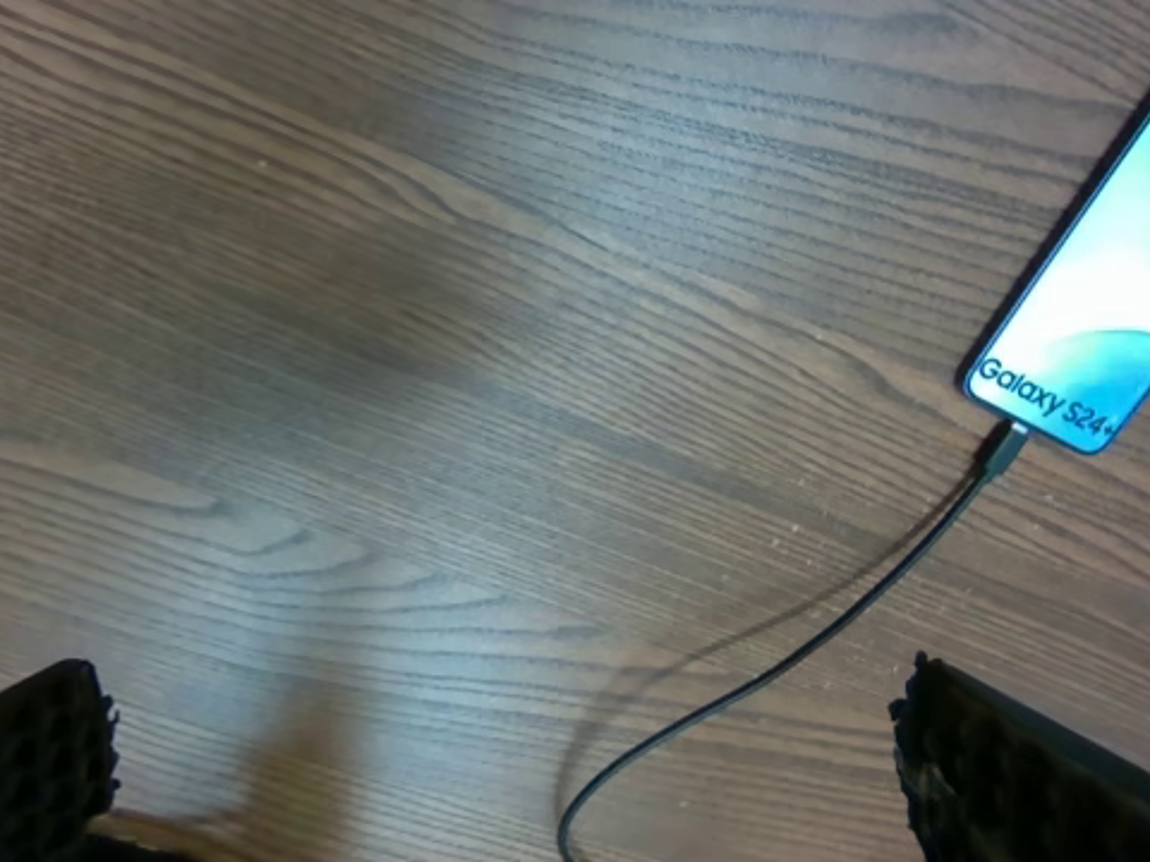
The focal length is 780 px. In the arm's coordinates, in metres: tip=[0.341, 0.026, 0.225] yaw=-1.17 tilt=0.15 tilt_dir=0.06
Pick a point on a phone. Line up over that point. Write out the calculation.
Phone: pixel (1139, 266)
Going straight down, the gripper lands at: (452, 337)
Gap right in the image: about 0.274 m
Gap up in the image: about 0.033 m
Image right, in the arm's axes = (cos(yaw), sin(yaw)) = (cos(-1.17), sin(-1.17)) = (0.390, -0.921)
Image up, in the arm's axes = (-sin(yaw), cos(yaw)) = (0.921, 0.390)
Move = gap right * image right + gap up * image up = 0.274 * (0.390, -0.921) + 0.033 * (0.921, 0.390) = (0.137, -0.239) m
New position = tip + move = (0.341, 0.026) + (0.137, -0.239) = (0.478, -0.213) m
Length of the move = sqrt(0.137^2 + (-0.239)^2) = 0.275 m
Already lined up (within 0.02 m)? 0.275 >= 0.02, so no
